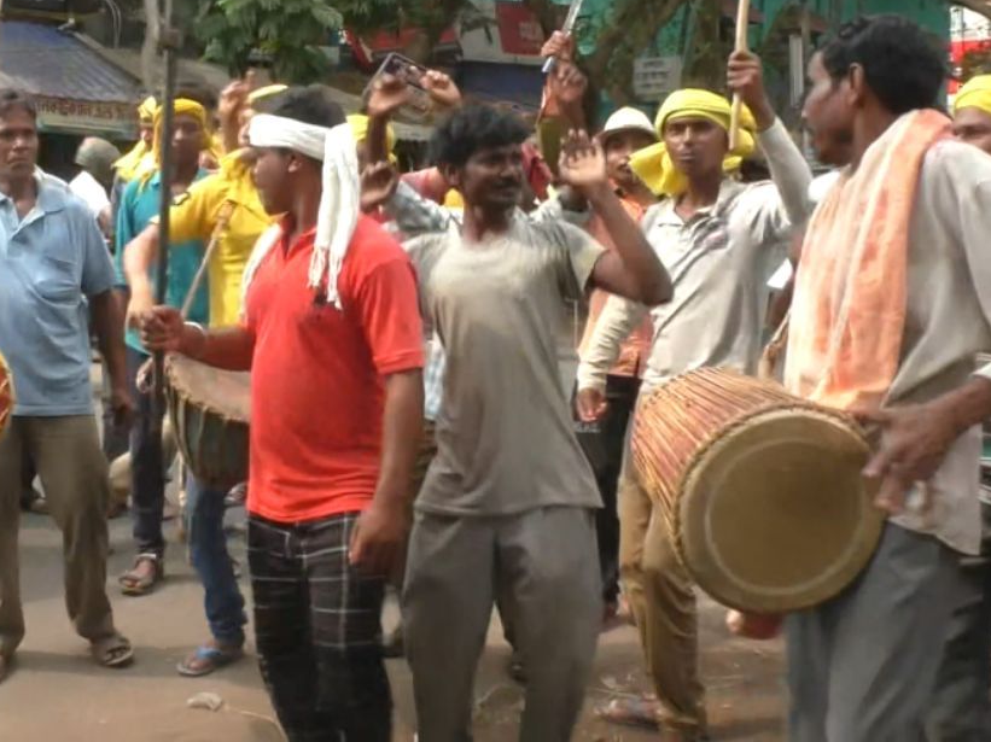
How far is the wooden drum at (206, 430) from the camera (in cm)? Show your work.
Edges: (206, 365), (206, 484)
Actual span ≈ 32.9 cm
Span in the image = 484 - 365 = 119 px
Focal length ≈ 1540 px
Distance from the camera = focal length × actual span / span in the image = 1540 × 32.9 / 119 = 425.8 cm
